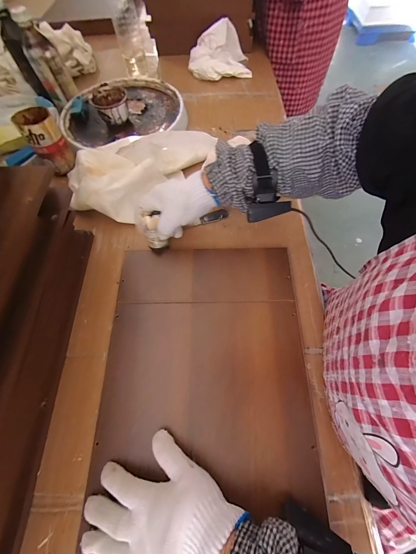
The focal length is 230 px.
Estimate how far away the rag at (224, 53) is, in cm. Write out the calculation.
Opposite edges: (189, 58), (247, 58)
Actual size ≈ 17.4 cm
Apparent size = 247 - 189 = 58 px
Distance from the camera = focal length * actual size / apparent size = 230 * 17.4 / 58 = 69.0 cm
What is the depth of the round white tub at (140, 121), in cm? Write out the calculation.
Opposite edges: (60, 123), (182, 98)
Actual size ≈ 30.5 cm
Apparent size = sqrt((182 - 60)^2 + (123 - 98)^2) = 125 px
Distance from the camera = focal length * actual size / apparent size = 230 * 30.5 / 125 = 56.1 cm
